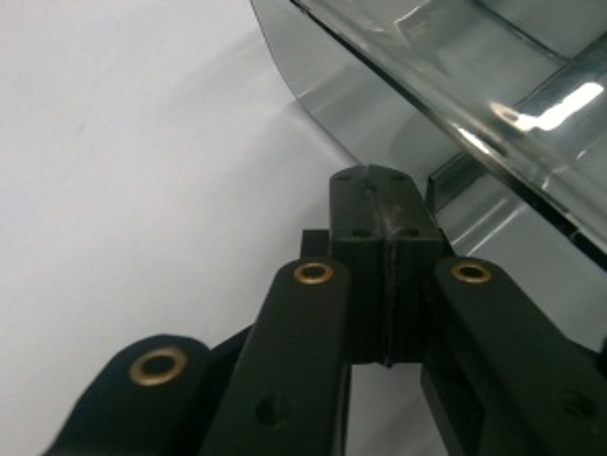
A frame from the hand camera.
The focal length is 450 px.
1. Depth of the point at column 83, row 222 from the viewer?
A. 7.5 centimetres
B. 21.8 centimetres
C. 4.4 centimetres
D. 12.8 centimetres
D.
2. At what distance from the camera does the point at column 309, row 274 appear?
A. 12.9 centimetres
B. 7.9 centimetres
B.
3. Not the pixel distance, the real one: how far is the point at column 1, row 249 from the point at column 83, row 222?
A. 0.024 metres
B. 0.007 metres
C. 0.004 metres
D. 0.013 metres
A.
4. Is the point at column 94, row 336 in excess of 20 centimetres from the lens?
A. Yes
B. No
B.
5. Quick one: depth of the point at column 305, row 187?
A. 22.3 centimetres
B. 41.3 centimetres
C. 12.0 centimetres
C.
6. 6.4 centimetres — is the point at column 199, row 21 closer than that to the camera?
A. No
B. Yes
A.
